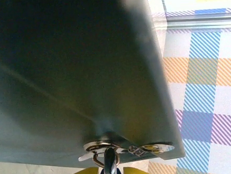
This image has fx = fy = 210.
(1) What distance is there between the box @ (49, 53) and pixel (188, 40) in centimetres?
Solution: 73.3 centimetres
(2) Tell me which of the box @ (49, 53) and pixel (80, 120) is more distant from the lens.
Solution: pixel (80, 120)
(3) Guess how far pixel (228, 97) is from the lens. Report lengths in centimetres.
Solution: 62.7 centimetres
